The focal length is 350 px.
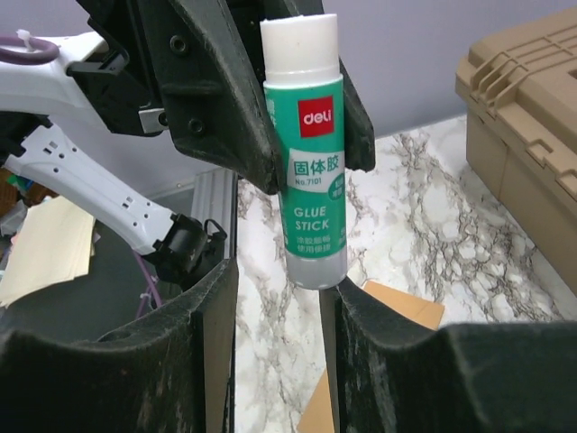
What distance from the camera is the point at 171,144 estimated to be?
0.747m

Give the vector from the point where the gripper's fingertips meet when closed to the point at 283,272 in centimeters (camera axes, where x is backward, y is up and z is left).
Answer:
(-43.2, -6.9, 0.7)

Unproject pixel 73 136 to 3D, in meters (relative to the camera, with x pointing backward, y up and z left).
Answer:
(-0.704, 0.166, 0.438)

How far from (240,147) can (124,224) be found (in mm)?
405

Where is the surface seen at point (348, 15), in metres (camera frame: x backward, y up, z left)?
(-0.577, 0.335, -0.094)

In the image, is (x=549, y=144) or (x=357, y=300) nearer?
(x=357, y=300)

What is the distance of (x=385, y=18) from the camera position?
1.916ft

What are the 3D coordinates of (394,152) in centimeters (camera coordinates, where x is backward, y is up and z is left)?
(-67.5, 12.8, -19.7)

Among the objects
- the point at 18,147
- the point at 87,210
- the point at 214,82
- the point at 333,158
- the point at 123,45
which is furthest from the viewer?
the point at 87,210

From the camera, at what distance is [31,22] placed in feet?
1.763

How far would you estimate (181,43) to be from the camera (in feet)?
0.429

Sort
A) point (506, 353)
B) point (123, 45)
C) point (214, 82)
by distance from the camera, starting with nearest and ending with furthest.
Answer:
point (506, 353)
point (214, 82)
point (123, 45)

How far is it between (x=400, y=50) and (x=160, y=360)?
2.257ft

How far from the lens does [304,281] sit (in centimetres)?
10.8

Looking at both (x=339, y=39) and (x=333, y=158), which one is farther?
(x=339, y=39)

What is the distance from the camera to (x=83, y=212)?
79.9 centimetres

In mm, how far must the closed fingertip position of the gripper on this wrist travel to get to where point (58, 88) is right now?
250

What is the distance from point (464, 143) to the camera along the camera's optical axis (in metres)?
0.636

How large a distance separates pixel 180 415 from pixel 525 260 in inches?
20.82

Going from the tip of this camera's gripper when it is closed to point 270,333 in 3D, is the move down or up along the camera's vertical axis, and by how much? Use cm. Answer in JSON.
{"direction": "down", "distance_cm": 14.9}

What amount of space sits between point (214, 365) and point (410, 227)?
50.8cm

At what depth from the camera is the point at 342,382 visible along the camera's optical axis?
0.260 feet

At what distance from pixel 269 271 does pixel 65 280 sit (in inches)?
16.53

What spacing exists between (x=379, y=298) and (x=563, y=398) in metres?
0.493

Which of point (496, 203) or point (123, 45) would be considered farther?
point (496, 203)

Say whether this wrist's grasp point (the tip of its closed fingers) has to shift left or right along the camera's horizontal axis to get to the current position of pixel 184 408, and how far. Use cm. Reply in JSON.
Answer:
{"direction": "left", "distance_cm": 1.7}

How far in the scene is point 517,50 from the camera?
1.336 feet
